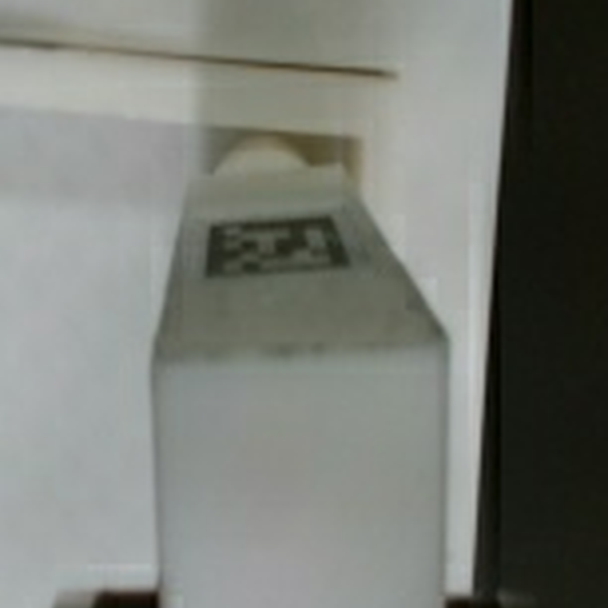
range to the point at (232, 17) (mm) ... 123
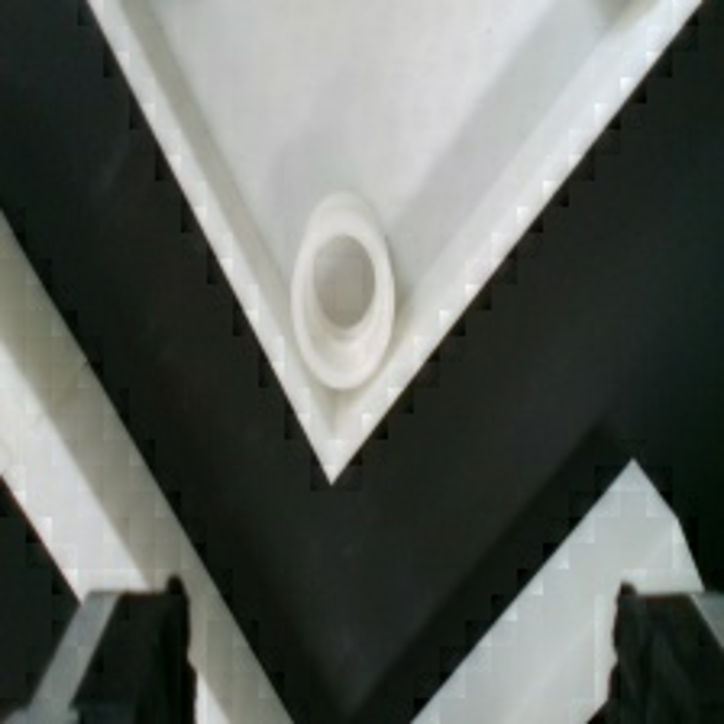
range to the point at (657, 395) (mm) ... 199
